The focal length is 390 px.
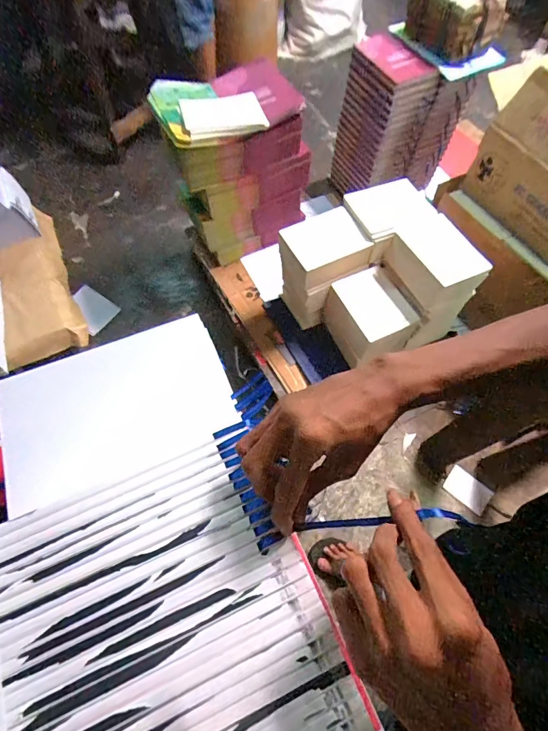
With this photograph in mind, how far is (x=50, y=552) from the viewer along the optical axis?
304 millimetres

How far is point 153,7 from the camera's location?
1.76 m

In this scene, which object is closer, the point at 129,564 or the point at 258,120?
the point at 129,564

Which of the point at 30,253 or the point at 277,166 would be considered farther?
the point at 30,253

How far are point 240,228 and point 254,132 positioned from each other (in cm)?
30.8

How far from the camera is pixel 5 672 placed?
27.0 cm

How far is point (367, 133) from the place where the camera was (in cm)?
151.4

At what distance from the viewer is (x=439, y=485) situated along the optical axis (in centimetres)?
123.2

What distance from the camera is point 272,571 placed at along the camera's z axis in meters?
0.30

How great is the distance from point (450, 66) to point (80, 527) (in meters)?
1.51

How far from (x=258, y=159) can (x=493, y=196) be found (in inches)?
27.17

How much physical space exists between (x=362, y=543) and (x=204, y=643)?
3.233ft

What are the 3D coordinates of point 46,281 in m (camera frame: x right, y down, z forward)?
(-0.851, -0.314, 1.465)

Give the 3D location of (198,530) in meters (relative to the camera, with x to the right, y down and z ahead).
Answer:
(-0.060, 0.131, 0.311)

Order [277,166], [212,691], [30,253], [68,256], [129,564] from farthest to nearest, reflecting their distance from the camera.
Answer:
[68,256]
[30,253]
[277,166]
[129,564]
[212,691]

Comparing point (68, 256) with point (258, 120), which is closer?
point (258, 120)

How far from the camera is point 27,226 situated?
152.5cm

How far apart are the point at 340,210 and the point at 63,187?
54.71 inches

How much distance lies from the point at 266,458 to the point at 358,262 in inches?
36.88

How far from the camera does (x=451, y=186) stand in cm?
113.7

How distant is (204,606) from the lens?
0.948ft

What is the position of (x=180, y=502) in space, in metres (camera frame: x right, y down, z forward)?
(-0.076, 0.113, 0.322)

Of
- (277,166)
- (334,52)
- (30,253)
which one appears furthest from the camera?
(334,52)
